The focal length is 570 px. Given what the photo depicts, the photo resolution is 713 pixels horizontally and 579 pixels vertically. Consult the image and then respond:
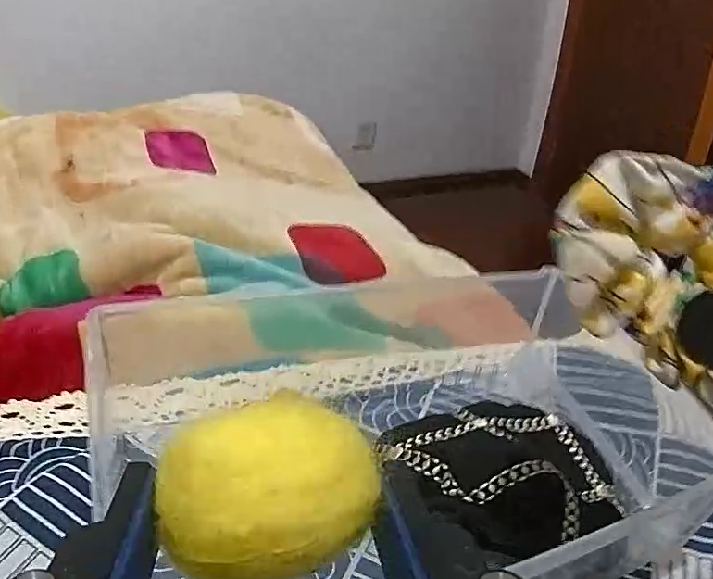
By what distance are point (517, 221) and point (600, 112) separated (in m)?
0.564

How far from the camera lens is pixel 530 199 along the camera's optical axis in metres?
2.383

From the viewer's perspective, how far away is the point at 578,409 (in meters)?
0.304

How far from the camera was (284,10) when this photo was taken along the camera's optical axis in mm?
1495

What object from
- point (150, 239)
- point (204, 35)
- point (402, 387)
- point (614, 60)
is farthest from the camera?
point (614, 60)

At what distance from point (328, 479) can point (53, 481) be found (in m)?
0.195

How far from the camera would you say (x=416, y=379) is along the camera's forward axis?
339 millimetres

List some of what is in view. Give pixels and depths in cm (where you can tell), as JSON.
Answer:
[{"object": "clear plastic box", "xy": [620, 542]}, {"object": "colourful blanket", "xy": [101, 218], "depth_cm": 55.8}, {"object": "gold chain", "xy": [531, 467]}, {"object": "yellow fuzzy ball", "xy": [268, 486], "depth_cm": 8.9}]

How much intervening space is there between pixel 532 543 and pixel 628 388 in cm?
18.6

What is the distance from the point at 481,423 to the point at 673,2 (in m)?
2.033

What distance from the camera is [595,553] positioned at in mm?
168

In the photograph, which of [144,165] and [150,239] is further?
[144,165]

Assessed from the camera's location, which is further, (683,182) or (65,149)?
(65,149)

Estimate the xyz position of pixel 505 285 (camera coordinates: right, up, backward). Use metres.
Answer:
(0.083, 0.003, -0.312)

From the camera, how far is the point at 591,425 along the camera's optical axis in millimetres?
291

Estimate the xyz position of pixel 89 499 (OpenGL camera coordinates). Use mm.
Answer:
(-118, -94, -221)

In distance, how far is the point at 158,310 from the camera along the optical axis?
0.244 metres

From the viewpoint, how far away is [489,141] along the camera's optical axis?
2287mm
